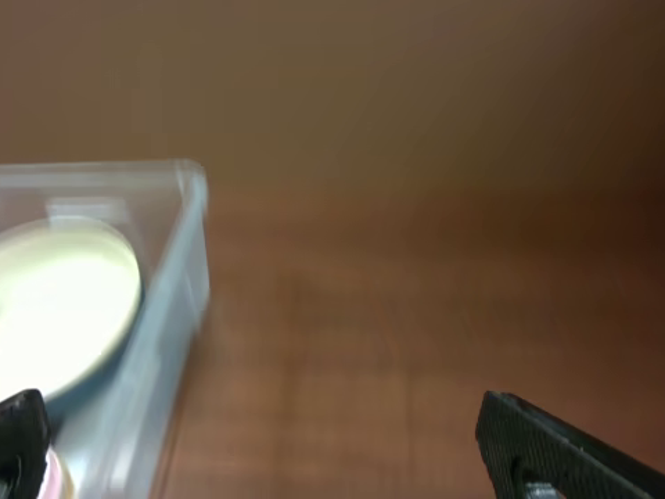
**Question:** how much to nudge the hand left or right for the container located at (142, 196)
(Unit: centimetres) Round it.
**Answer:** Estimate: 14 centimeters to the left.

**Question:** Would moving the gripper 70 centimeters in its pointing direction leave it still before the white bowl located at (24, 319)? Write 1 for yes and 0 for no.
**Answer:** 0

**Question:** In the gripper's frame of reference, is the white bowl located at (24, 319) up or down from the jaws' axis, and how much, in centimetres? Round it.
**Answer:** The gripper should go 18 centimeters down.

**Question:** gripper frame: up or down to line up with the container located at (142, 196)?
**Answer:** Move the gripper down.

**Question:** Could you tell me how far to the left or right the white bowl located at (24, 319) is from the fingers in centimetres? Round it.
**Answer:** Close to 25 centimeters to the left.

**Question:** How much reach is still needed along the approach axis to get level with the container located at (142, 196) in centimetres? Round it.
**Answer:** The container located at (142, 196): 36 centimeters.

